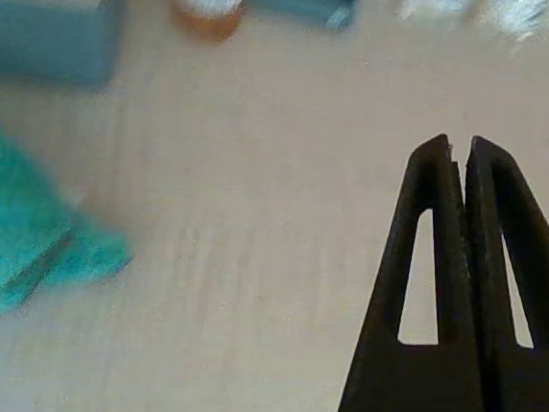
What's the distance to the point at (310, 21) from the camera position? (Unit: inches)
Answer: around 24.3in
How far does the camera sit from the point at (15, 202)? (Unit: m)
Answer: around 0.386m
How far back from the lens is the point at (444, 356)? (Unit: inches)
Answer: around 3.1in
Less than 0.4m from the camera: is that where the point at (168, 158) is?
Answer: no
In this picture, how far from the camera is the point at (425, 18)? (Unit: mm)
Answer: around 648mm
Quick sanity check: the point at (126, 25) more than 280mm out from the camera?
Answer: yes
